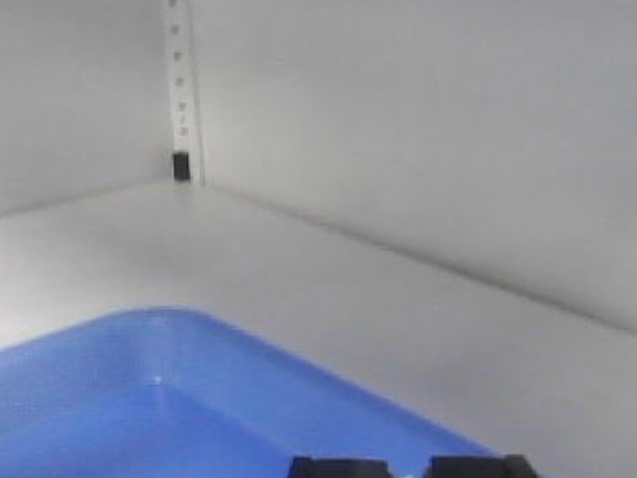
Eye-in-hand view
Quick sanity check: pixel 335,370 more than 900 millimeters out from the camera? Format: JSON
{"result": false}
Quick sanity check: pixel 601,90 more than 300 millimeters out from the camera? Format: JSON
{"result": true}
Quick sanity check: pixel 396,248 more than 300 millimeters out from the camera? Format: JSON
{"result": true}
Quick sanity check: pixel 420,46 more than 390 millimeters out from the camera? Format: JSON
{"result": true}
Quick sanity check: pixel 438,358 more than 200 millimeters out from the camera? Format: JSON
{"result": true}
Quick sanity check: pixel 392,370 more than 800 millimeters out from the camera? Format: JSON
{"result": false}
